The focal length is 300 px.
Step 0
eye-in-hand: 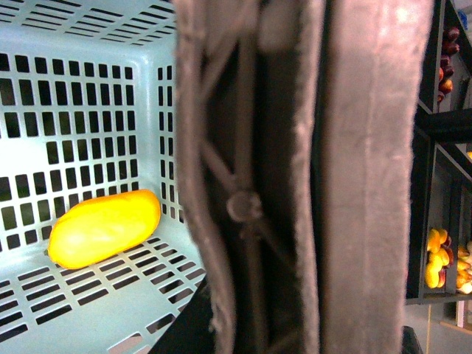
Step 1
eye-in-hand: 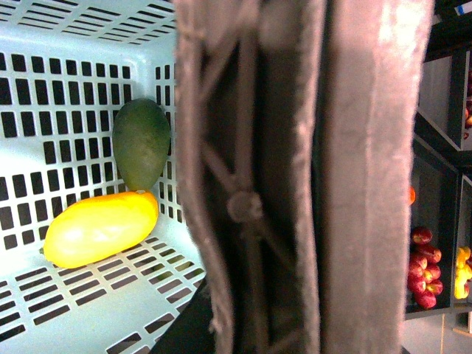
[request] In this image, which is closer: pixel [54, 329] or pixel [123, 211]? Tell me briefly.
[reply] Pixel [54, 329], it seems.
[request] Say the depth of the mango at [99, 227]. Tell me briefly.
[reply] That's 0.264 m.
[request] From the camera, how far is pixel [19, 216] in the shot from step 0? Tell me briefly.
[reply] Around 0.267 m.
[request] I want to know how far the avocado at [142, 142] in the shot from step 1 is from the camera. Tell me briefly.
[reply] 0.265 m.
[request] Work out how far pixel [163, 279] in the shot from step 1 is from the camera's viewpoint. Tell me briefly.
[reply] Around 0.270 m.
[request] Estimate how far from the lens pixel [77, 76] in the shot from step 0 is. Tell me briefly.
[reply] I'd say 0.266 m.
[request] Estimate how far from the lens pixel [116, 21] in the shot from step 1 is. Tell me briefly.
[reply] Maybe 0.214 m.
